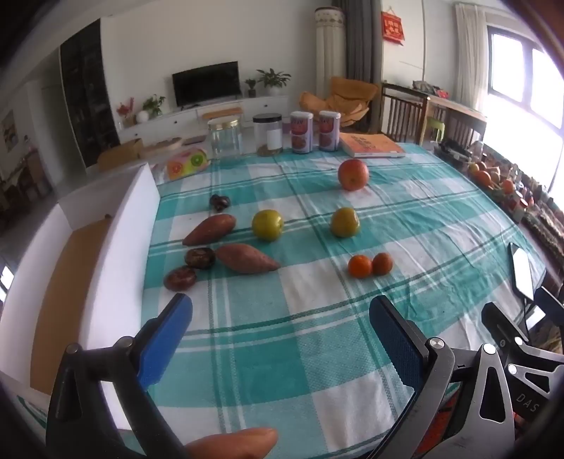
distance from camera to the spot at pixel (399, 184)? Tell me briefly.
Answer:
It's about 46.0 centimetres away.
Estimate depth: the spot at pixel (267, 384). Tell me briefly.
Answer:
18.8 centimetres or so.
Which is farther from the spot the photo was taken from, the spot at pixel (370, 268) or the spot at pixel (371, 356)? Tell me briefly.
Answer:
The spot at pixel (370, 268) is the more distant one.
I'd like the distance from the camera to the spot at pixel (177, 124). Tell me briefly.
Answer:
The spot at pixel (177, 124) sits about 228.6 centimetres away.
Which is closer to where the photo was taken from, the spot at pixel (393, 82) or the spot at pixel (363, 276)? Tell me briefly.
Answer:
The spot at pixel (363, 276), by the look of it.
